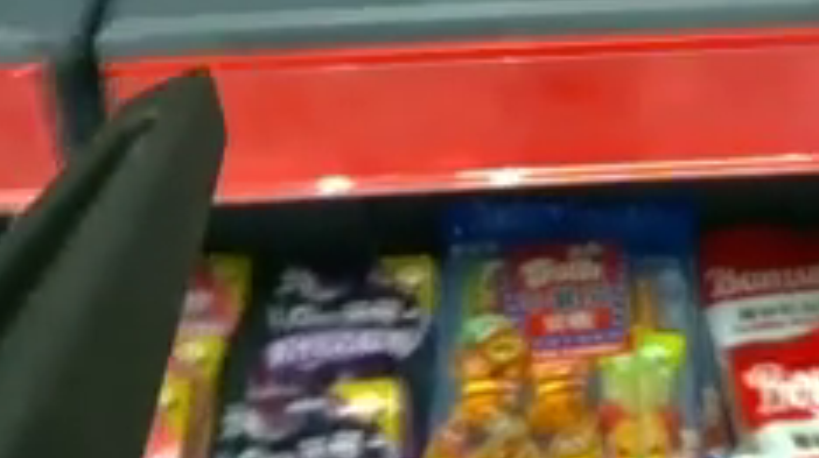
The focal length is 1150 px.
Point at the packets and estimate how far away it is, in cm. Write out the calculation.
Pixel: (558, 389)
Edge pixels: (439, 379), (712, 379)
Apparent span = 712 - 439 = 273 px
True span ≈ 16.2 cm
Depth = focal length * true span / apparent span = 1150 * 16.2 / 273 = 68.2 cm
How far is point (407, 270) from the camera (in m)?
0.741
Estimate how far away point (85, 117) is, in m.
0.313
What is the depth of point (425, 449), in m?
0.671
